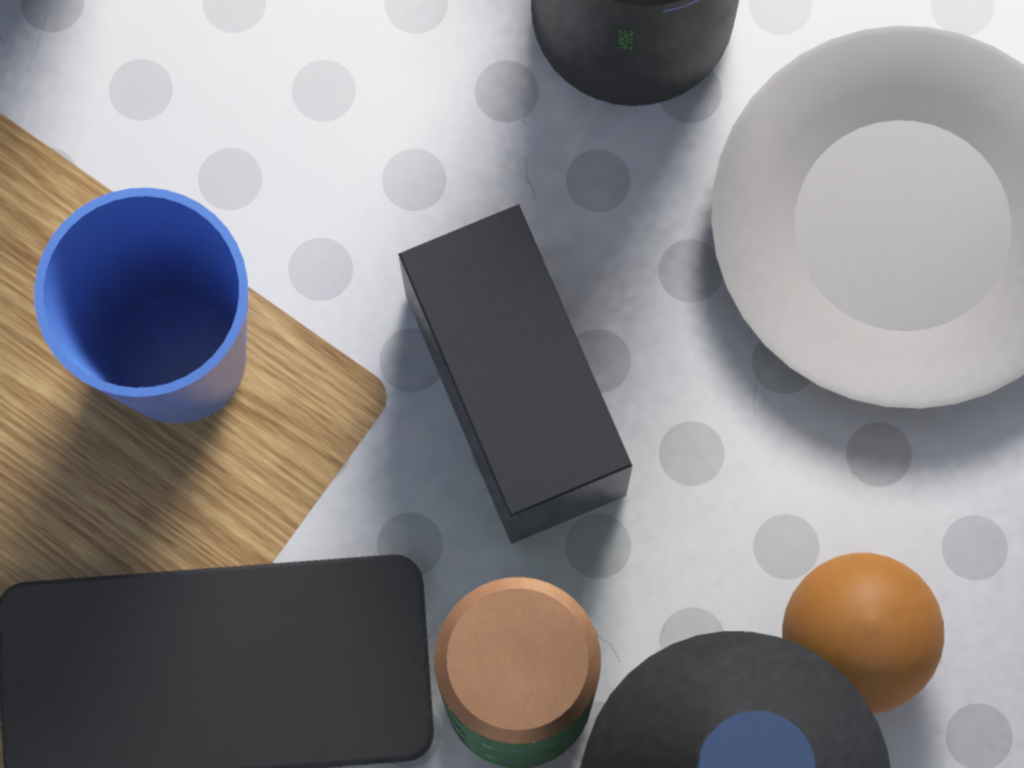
pixel (x=270, y=717) → the box at (x=515, y=373) length - 0.156m.
Distance (pixel (x=590, y=426), the ball at (x=869, y=625)) - 0.117m.
the can at (x=517, y=671) camera range - 0.975m.
camera-to-phone at (x=218, y=667) distance - 1.101m.
